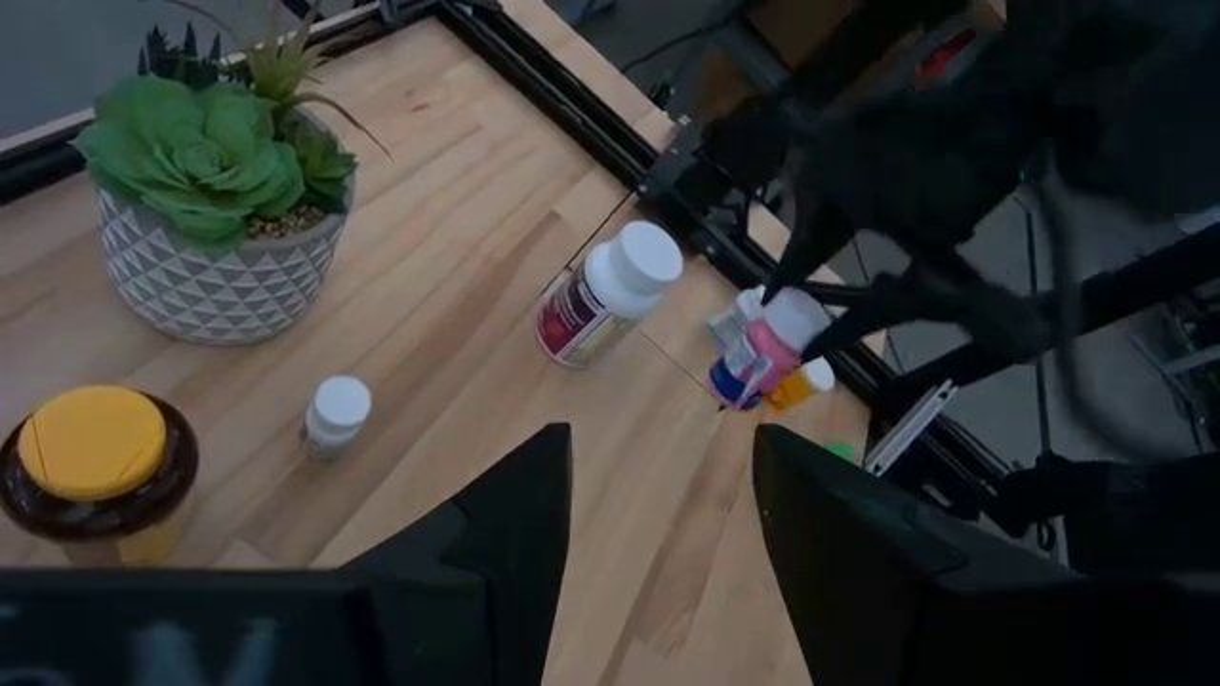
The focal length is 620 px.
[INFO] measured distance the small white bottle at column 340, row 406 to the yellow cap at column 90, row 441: 0.137 m
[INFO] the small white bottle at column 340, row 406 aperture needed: 0.031 m
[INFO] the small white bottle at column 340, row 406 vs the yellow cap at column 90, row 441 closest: the yellow cap
